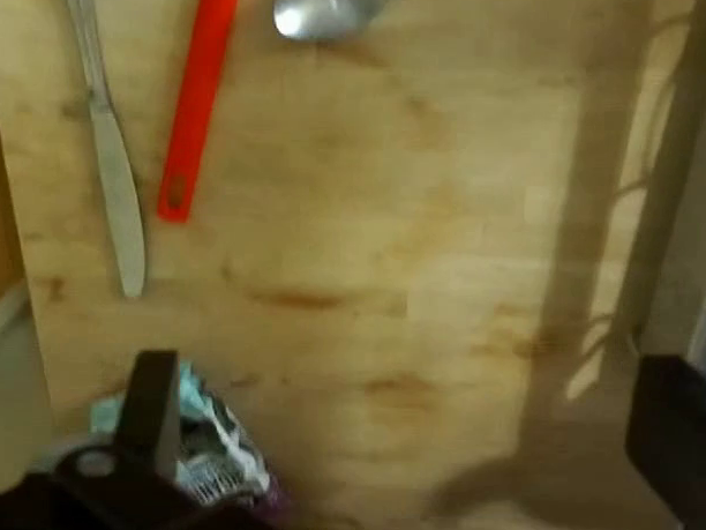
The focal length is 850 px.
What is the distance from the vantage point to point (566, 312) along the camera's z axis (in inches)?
21.35

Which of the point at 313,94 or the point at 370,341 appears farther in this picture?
the point at 370,341

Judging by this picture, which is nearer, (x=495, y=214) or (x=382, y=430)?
(x=495, y=214)

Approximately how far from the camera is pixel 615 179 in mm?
503

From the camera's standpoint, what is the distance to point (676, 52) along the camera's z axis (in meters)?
0.472

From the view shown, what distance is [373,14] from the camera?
1.517ft

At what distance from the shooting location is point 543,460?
590 millimetres

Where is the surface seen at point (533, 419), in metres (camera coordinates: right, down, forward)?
(0.117, 0.103, 0.577)

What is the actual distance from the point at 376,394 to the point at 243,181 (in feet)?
0.566

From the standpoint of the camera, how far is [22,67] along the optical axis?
49.9 cm

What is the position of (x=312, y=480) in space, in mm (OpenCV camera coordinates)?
(-31, 158, 616)

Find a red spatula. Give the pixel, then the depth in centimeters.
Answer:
(210, 46), 47.7 centimeters

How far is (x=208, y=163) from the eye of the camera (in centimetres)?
51.7

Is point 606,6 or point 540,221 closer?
point 606,6

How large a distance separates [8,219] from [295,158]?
48.07 inches

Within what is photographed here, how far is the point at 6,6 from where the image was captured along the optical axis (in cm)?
48.4

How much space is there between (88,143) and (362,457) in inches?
11.33

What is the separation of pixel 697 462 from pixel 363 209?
388mm
